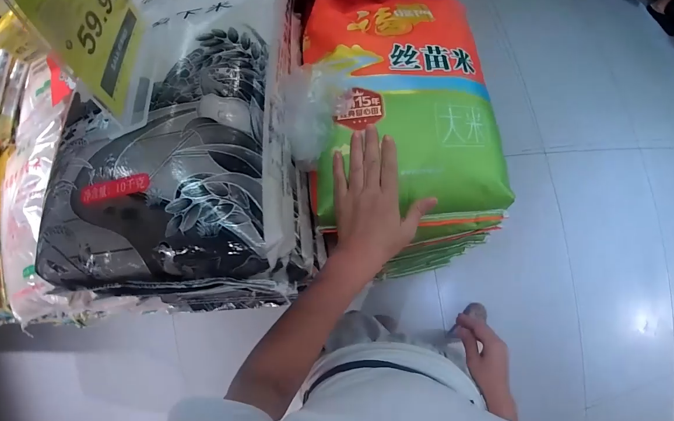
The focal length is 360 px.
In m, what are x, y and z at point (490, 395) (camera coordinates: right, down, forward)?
(0.217, 0.269, 0.438)

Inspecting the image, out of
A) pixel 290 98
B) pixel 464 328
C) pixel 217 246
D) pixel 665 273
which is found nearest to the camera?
pixel 217 246

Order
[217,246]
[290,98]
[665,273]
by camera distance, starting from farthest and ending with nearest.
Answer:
[665,273]
[290,98]
[217,246]

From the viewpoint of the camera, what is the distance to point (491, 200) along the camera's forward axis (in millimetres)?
477

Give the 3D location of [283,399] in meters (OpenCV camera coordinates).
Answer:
(-0.071, 0.215, 0.377)

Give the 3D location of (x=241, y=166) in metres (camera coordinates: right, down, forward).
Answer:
(-0.084, -0.039, 0.306)

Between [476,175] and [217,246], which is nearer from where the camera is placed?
[217,246]

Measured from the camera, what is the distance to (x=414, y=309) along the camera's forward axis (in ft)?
4.616

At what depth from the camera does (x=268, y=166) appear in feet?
1.062

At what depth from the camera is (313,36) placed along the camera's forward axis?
0.542m

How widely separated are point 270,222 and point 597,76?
205.5 cm

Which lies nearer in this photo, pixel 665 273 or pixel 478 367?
pixel 478 367

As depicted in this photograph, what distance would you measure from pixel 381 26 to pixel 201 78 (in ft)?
1.029

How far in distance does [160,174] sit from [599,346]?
1793 millimetres

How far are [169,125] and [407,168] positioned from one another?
0.295 m

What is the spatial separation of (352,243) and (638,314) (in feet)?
5.692

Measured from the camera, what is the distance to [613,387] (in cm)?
120.4

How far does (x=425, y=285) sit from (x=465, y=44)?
3.625 feet

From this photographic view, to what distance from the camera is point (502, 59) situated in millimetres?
1668

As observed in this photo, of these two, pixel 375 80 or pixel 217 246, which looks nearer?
pixel 217 246

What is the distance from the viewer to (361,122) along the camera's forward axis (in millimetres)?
464

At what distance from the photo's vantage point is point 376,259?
1.406 ft

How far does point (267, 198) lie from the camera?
1.024 ft
